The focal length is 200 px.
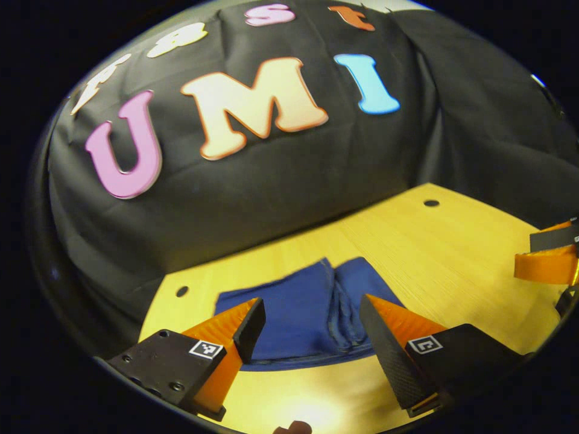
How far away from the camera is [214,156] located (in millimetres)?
418

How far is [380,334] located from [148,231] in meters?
0.618

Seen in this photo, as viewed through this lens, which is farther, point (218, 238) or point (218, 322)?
point (218, 238)

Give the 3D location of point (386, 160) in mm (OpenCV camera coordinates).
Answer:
(286, -196, 500)

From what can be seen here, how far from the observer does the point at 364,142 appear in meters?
0.464

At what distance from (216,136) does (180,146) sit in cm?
9.4

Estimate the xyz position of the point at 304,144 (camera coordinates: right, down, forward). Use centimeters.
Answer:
(3.4, -20.3, 44.3)

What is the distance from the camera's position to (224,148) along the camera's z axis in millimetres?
414

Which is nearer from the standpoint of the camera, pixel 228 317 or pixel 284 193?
pixel 228 317

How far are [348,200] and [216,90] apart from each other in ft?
1.628

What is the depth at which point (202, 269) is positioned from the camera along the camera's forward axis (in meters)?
0.551

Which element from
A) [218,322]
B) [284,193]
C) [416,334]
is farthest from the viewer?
[284,193]

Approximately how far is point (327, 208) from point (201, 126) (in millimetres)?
425

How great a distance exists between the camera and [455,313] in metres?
0.183

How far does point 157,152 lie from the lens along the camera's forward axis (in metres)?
0.371

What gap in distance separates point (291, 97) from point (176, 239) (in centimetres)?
53.1

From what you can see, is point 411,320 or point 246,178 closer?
point 411,320

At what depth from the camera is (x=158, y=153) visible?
374 mm

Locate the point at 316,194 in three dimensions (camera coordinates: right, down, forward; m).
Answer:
(0.072, -0.070, 0.518)

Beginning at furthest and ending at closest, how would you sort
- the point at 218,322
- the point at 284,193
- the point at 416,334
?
1. the point at 284,193
2. the point at 218,322
3. the point at 416,334

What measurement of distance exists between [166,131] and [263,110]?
9.58 inches

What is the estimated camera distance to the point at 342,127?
1.427 ft

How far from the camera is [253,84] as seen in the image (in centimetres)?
34.0
